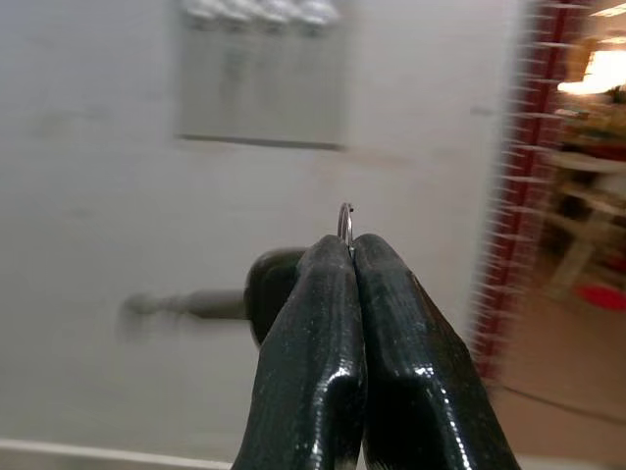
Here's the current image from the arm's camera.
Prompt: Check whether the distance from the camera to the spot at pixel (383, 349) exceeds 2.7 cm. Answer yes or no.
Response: yes

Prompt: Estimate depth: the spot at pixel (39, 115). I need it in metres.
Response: Somewhere near 0.795 m.

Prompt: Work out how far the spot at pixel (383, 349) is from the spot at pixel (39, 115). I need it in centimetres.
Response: roughly 95.7 cm

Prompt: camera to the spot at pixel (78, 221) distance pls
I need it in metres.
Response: 0.826 m or so.

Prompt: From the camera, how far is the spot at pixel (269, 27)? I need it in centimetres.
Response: About 66.1 cm from the camera.

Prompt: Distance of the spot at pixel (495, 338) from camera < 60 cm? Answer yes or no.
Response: no

